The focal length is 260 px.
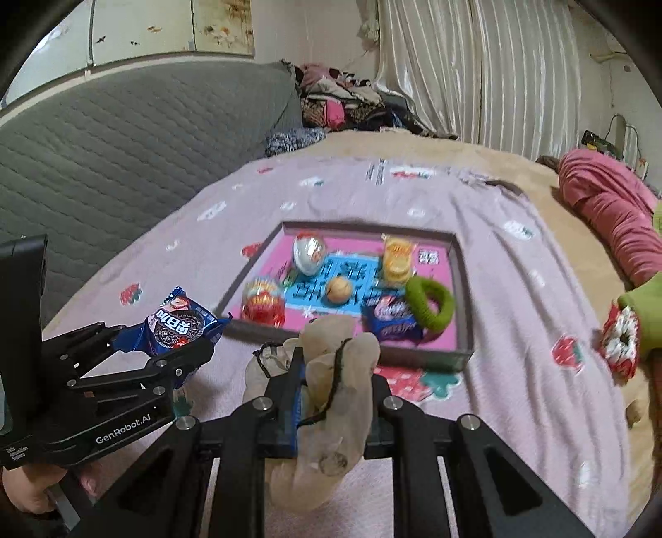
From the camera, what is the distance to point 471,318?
25.2cm

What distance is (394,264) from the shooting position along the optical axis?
0.329m

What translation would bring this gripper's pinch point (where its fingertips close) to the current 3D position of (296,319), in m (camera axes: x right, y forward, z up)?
(-0.042, 0.184, -0.001)

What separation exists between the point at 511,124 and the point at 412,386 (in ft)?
9.045

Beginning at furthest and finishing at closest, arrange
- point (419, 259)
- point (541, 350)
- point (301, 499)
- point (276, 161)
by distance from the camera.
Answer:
point (276, 161), point (419, 259), point (541, 350), point (301, 499)

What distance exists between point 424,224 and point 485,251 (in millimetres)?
126

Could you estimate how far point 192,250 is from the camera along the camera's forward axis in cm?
45.3

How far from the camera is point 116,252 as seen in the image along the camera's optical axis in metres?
0.517

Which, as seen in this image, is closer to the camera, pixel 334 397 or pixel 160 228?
pixel 334 397

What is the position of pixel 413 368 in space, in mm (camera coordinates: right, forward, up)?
(89, 250, -84)

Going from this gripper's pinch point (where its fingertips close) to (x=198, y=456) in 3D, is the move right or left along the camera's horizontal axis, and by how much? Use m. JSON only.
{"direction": "left", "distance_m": 0.040}

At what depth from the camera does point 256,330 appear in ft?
0.928

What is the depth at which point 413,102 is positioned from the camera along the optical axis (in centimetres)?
178.1

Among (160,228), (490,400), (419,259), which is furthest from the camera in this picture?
(160,228)

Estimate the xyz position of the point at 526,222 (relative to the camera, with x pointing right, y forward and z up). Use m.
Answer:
(0.446, 0.431, 0.152)

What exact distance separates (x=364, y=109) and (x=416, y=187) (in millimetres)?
1409

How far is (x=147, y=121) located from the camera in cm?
51.7

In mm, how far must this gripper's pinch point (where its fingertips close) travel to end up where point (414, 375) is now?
154

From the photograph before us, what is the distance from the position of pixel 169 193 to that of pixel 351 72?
88.91 inches

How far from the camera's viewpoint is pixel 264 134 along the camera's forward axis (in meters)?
1.081

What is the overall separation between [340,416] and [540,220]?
64.6cm

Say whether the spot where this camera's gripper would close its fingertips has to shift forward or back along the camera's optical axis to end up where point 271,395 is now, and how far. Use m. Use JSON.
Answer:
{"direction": "back", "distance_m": 0.046}

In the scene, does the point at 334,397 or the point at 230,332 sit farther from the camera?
the point at 230,332

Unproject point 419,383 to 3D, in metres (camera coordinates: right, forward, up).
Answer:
(0.092, 0.235, -0.095)

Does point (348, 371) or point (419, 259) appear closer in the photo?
point (348, 371)

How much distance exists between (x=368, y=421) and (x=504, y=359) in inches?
9.88

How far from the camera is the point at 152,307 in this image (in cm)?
33.8
